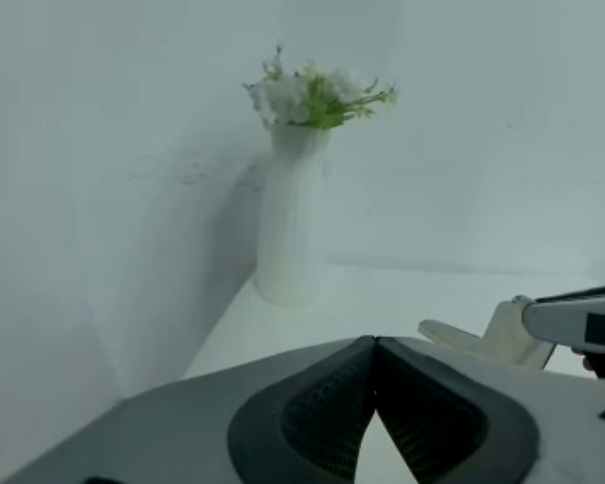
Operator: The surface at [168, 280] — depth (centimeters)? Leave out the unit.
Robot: 58.0
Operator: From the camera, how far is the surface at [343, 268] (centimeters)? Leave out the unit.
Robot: 47.2
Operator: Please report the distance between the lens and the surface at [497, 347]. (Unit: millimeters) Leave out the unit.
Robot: 166
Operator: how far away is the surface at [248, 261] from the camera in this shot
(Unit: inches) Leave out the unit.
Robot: 20.8
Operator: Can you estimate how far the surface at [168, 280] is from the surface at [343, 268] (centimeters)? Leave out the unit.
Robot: 39.5
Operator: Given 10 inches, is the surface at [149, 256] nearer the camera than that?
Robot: No.
